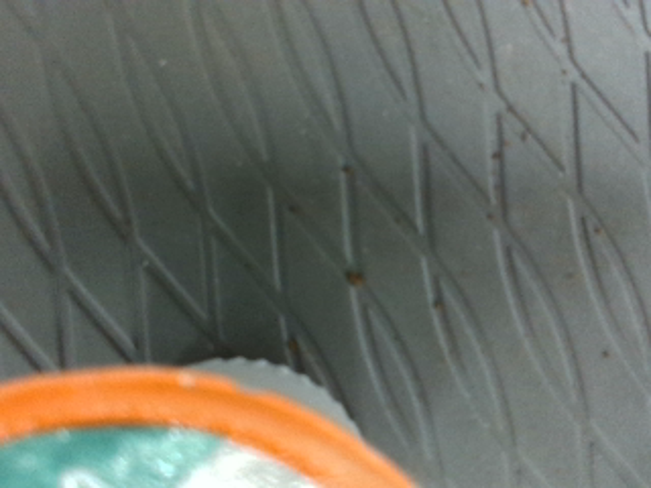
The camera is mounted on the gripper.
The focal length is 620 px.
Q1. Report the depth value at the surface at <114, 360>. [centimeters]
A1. 8 centimeters.

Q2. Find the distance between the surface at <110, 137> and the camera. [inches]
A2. 3 inches.

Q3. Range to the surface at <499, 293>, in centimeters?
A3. 8 centimeters.

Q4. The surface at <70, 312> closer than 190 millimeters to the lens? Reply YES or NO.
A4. YES.

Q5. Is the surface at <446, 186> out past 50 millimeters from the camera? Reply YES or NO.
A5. YES.

